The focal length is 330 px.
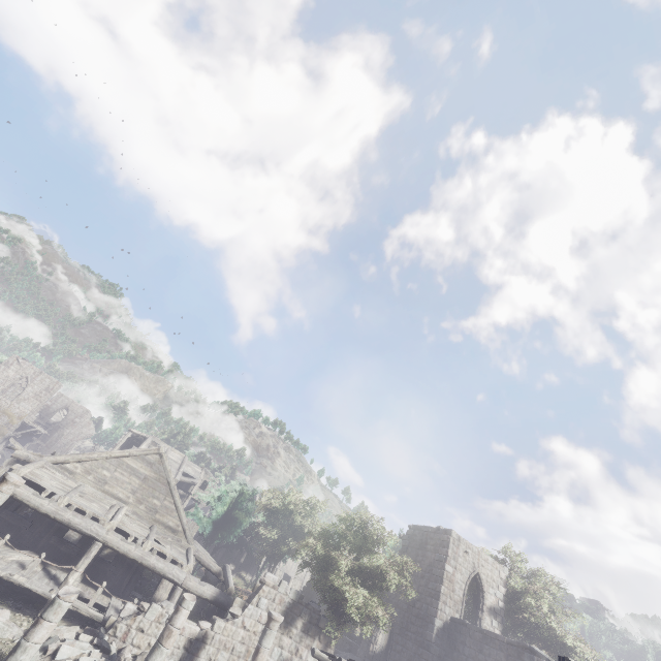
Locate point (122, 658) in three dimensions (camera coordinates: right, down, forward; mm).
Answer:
(-7069, 11139, 11227)

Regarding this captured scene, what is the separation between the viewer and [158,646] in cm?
1056

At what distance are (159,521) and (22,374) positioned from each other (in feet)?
115

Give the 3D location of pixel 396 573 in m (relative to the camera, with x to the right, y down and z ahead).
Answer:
(3.22, 11.96, 16.25)

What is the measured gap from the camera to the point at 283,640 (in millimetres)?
14656

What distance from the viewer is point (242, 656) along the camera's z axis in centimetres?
1371

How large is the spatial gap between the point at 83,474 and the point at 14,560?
3.91m

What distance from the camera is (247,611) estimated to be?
14352 millimetres

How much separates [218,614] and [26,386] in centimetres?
3899

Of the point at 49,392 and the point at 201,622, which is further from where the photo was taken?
the point at 49,392

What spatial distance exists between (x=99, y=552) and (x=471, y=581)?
24014 mm

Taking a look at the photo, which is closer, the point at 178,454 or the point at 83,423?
the point at 178,454

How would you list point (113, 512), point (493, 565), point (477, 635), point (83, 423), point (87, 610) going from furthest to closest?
point (83, 423) > point (493, 565) > point (477, 635) > point (113, 512) > point (87, 610)

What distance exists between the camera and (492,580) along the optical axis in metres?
23.0

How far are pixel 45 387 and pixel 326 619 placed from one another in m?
42.2

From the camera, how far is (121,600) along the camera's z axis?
14070mm

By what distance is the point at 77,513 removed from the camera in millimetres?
14492

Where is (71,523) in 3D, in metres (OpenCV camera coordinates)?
(-11.06, 8.24, 14.13)

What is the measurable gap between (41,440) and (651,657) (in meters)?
115

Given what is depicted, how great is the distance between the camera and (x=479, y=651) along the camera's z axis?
18062 mm

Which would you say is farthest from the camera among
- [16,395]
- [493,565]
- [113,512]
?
[16,395]

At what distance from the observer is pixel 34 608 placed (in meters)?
13.6

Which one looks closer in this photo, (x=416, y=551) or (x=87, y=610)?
(x=87, y=610)
